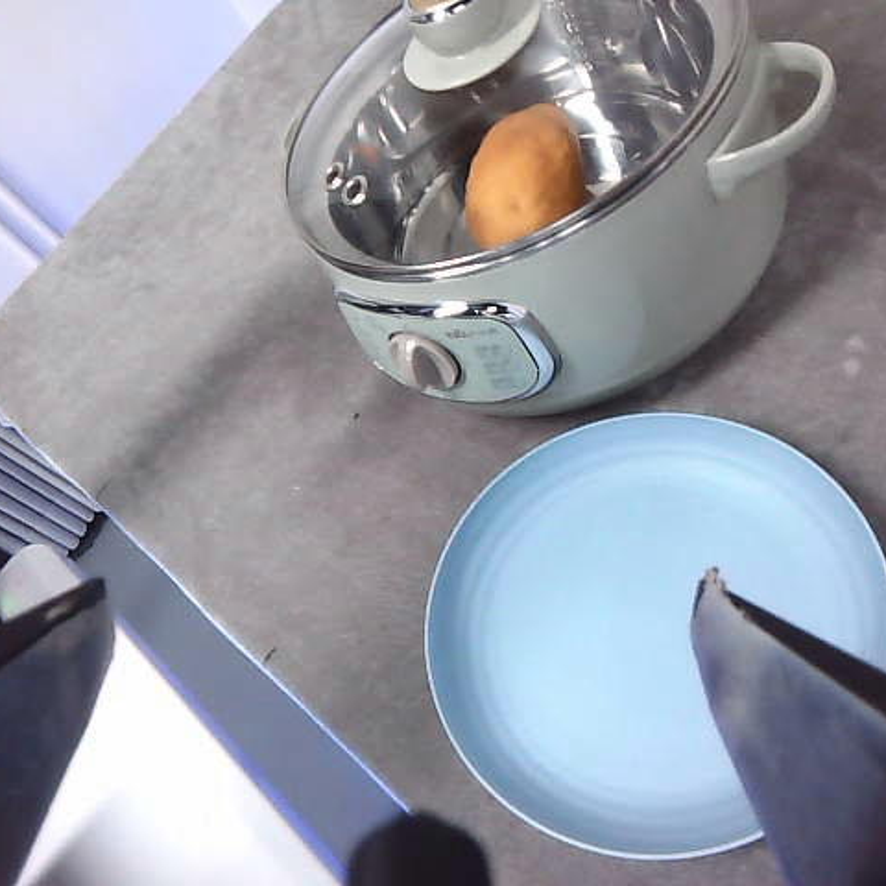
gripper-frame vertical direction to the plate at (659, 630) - down
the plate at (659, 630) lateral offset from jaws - 11.5 cm to the right
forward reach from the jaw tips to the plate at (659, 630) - 20.3 cm
